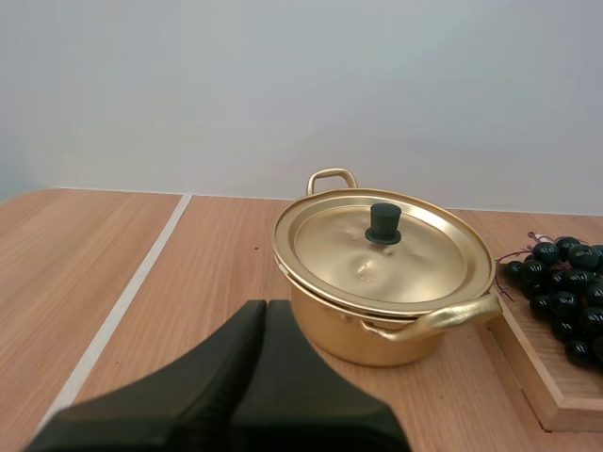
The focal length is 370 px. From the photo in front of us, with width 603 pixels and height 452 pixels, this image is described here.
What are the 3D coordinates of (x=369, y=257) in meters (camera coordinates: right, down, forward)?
(0.045, 0.023, 0.265)

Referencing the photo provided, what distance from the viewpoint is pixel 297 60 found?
1.338ft

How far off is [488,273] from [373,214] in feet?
0.302

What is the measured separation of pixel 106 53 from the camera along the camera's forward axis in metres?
0.404

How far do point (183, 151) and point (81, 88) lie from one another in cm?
13.1

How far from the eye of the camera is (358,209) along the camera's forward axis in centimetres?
33.9

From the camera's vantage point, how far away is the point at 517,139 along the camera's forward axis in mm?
454

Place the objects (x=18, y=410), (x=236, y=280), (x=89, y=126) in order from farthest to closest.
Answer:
(x=89, y=126), (x=236, y=280), (x=18, y=410)

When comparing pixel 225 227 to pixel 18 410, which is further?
pixel 225 227

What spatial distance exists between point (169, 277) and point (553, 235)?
18.01 inches

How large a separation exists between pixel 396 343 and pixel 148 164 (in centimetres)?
38.3

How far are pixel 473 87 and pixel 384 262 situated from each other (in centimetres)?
28.1

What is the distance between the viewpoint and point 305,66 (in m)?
0.411

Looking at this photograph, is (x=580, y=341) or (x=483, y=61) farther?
(x=483, y=61)

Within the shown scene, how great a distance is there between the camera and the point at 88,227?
412mm

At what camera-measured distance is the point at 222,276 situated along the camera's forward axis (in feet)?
1.165

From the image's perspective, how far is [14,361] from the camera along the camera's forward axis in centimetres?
26.1

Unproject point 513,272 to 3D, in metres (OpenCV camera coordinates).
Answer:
(0.192, 0.045, 0.341)

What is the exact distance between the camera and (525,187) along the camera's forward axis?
49.0 cm

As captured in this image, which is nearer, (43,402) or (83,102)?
(43,402)

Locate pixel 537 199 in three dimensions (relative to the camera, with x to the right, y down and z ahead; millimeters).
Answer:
(315, -36, 498)

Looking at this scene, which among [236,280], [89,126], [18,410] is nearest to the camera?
[18,410]

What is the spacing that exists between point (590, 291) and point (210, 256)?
334 millimetres
